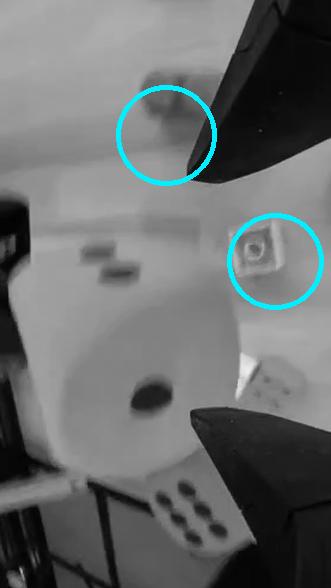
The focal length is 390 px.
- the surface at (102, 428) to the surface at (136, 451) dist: 2.1 cm
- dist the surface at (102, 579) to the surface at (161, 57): 246.5 cm
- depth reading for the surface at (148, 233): 34.0 cm
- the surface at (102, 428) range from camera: 12.4 cm
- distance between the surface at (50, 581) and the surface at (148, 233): 59.8 cm
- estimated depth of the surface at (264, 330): 31.4 cm
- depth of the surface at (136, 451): 13.7 cm
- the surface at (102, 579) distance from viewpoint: 200.7 cm
